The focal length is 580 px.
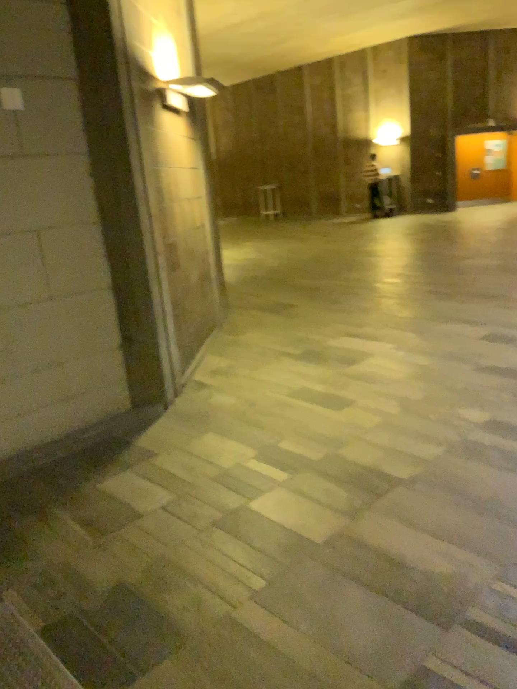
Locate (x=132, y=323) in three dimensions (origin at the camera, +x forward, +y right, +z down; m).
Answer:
(3.69, -0.80, -0.09)

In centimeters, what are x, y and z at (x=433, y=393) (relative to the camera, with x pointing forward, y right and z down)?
(374, 114, 36)

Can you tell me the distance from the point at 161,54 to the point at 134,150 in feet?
2.85

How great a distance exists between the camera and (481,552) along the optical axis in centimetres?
218

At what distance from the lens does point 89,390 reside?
3.59 metres

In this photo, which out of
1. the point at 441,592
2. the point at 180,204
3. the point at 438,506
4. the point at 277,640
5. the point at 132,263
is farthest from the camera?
the point at 180,204

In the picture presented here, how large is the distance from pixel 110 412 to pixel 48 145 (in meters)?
1.64

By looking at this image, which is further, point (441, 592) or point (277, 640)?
point (441, 592)

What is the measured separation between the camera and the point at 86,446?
337 cm

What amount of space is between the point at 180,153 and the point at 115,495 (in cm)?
269

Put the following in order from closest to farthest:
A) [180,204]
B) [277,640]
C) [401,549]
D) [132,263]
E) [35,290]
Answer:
1. [277,640]
2. [401,549]
3. [35,290]
4. [132,263]
5. [180,204]

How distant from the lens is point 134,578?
2197 mm

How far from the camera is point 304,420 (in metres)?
3.51

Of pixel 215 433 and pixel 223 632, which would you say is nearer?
pixel 223 632

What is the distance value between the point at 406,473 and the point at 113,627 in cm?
150

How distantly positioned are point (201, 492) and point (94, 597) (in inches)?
30.2

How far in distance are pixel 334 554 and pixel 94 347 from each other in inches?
79.8

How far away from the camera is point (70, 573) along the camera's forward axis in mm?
2270

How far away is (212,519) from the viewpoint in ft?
8.34

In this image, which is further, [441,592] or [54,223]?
[54,223]

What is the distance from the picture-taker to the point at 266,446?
320cm

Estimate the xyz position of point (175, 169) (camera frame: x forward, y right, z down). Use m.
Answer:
(4.23, -0.60, -1.23)

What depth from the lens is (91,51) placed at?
325 centimetres
